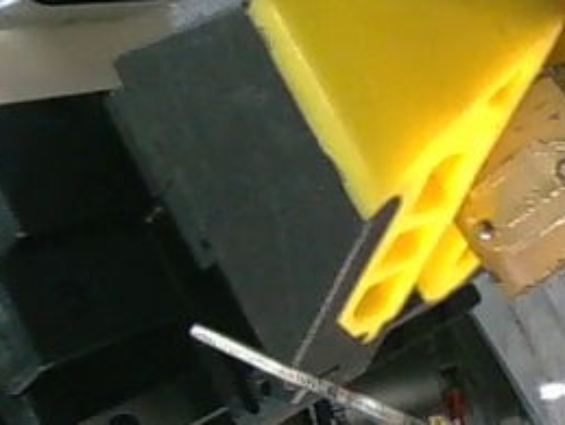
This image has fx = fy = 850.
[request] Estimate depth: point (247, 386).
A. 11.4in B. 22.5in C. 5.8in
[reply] C
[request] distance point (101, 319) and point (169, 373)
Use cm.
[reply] 1.8cm
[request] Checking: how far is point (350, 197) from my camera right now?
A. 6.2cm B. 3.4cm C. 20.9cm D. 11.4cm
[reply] D
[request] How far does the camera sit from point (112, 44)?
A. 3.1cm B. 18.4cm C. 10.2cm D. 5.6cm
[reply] B
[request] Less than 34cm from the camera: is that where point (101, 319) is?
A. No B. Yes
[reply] B
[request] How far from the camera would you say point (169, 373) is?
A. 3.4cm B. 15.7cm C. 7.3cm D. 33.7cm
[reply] B
